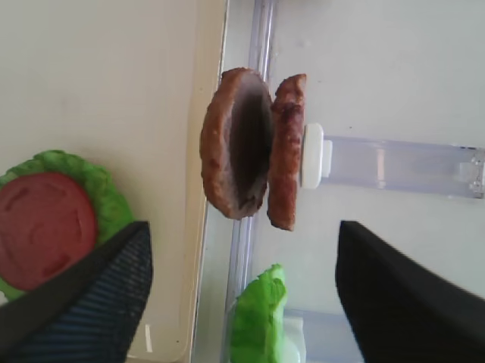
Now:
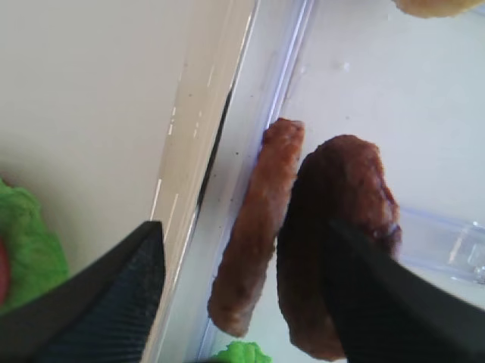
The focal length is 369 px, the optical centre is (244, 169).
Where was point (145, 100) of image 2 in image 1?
[171, 98]
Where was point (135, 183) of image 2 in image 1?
[172, 157]
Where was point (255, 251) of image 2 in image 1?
[215, 133]
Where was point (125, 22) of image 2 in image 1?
[152, 52]
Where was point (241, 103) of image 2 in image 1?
hidden
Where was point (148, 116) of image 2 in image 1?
[174, 109]
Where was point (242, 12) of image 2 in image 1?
[225, 26]
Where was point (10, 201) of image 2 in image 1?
[93, 175]
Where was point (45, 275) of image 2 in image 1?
[118, 224]
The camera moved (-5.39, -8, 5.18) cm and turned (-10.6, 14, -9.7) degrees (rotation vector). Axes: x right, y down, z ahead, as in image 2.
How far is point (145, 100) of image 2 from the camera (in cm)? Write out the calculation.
In image 1: (171, 98)
Lens distortion: small
Without the rotation = (171, 98) rotated by (10.6, -14, 9.7) degrees = (85, -7)
Disparity in y = -7 - 100 = -107 px
Pixels from centre = -7 - 169 = -176 px
Depth = (focal length × move down - pixels from centre × move ahead) / disparity = (369 × (-8) - (-176) × 5.18) / (-107) = (-2952 - (-911.68)) / (-107) = -2040.32 / (-107) = 19.1 cm
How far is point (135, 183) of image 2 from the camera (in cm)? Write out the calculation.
In image 1: (172, 157)
Lens distortion: small
Without the rotation = (172, 157) rotated by (10.6, -14, 9.7) degrees = (78, 62)
Disparity in y = 62 - 183 = -121 px
Pixels from centre = 62 - 169 = -107 px
Depth = (focal length × move down - pixels from centre × move ahead) / disparity = (369 × (-8) - (-107) × 5.18) / (-121) = (-2952 - (-554.26)) / (-121) = -2397.74 / (-121) = 19.8 cm
